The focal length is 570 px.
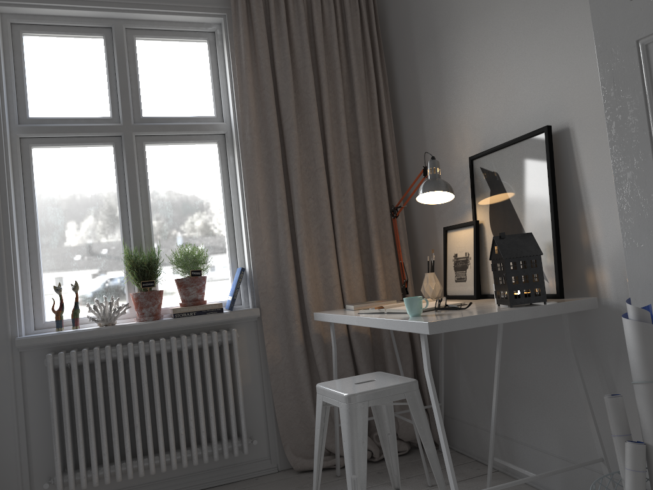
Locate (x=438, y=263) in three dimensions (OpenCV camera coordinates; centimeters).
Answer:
(57, 11, 288)

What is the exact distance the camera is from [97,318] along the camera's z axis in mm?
2615

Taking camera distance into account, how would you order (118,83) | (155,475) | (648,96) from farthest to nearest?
(118,83)
(155,475)
(648,96)

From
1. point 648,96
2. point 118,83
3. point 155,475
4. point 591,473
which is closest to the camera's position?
point 648,96

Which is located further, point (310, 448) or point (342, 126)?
point (342, 126)

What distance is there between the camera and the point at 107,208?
281cm

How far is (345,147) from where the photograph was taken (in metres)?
3.00

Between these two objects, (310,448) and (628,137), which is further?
(310,448)

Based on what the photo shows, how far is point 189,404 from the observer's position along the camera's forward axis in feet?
8.57

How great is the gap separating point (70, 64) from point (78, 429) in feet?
5.72

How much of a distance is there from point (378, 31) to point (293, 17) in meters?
0.49

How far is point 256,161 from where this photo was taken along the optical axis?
284 cm

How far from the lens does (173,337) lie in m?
2.62

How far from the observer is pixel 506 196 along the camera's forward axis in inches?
88.2

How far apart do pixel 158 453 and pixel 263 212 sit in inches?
48.8

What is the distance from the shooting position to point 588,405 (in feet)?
6.23

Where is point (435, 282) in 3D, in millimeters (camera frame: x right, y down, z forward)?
(528, 191, 2748)

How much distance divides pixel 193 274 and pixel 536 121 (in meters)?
1.67

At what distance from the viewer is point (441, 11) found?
267 cm

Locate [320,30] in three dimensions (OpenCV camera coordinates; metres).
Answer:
(-0.03, -1.13, 3.02)

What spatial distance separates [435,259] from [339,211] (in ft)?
1.81

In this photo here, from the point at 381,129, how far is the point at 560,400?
1.68 metres
